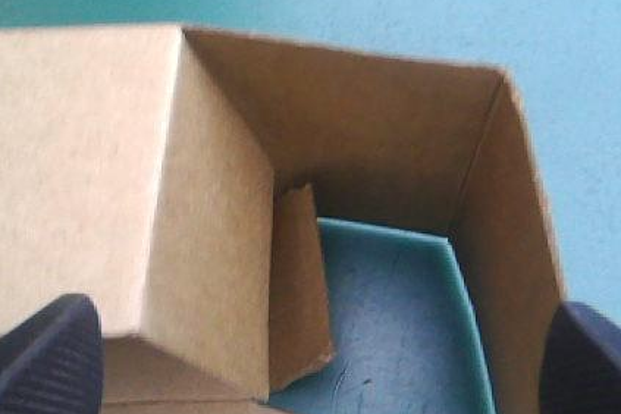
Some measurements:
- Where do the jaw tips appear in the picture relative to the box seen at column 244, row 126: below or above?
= below
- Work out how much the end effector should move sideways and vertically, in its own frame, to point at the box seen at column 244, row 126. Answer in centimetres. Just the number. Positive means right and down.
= -3, 2
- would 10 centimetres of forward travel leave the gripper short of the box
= yes
